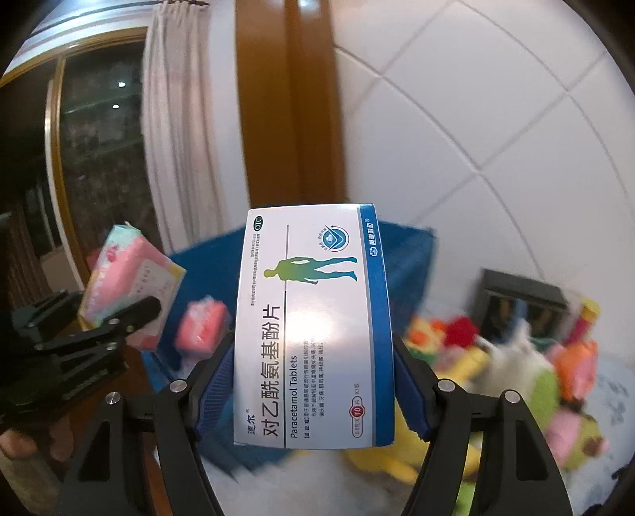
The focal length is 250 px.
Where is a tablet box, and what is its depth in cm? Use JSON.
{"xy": [314, 384], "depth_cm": 9.2}
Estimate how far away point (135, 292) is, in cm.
14.7
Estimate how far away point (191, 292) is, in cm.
53.0
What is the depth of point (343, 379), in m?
0.092
